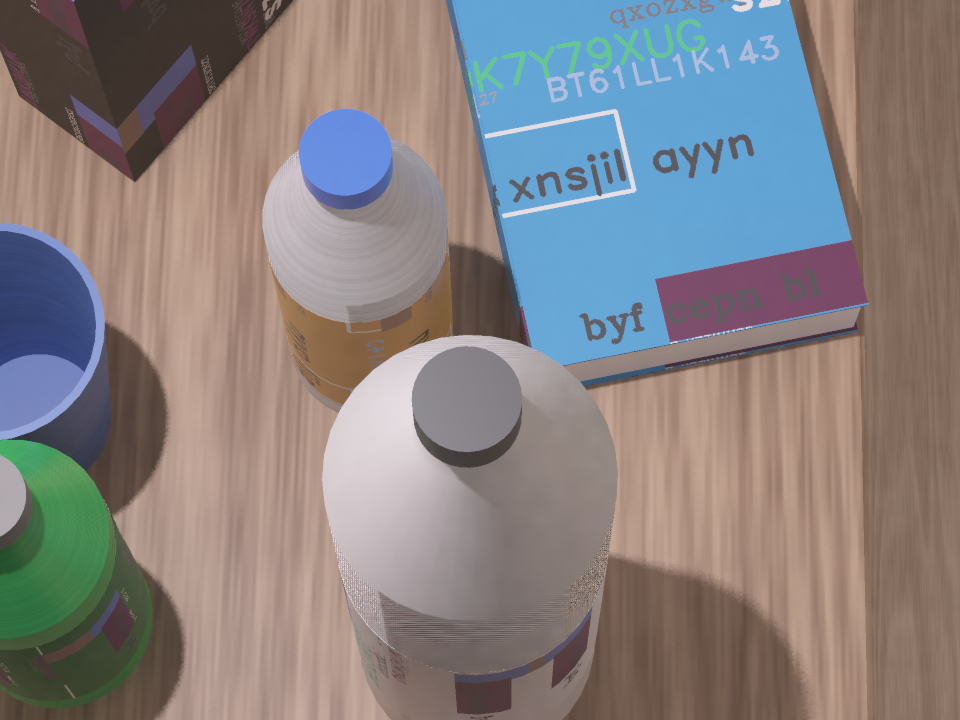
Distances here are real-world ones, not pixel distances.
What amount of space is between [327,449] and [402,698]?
0.17 metres

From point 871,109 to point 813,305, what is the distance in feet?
3.29

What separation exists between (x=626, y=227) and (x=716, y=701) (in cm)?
18.2

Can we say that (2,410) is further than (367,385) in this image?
Yes

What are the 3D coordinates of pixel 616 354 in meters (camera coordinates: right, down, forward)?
(0.051, -0.002, 1.069)

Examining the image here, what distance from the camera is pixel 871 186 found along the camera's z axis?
6.678 ft

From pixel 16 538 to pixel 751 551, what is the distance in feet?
0.99

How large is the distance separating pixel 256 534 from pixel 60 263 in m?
0.14

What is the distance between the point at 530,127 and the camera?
1097 mm

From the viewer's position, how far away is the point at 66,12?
98.3cm

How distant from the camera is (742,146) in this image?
1.09 metres

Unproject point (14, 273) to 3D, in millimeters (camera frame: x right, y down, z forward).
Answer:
(-169, -31, 1036)

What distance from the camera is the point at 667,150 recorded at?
43.07 inches

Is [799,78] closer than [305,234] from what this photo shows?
No

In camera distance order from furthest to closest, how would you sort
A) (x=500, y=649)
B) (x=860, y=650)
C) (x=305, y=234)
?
(x=860, y=650), (x=305, y=234), (x=500, y=649)

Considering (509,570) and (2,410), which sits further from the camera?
(2,410)

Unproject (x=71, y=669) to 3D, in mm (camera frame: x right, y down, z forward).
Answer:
(-144, 109, 1008)

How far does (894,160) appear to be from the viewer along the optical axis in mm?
2041

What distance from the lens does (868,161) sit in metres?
2.04

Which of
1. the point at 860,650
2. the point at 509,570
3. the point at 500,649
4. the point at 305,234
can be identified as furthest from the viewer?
the point at 860,650

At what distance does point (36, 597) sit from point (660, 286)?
0.28 m

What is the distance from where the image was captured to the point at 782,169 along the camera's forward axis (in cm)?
109.1

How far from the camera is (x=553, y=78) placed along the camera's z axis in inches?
43.44
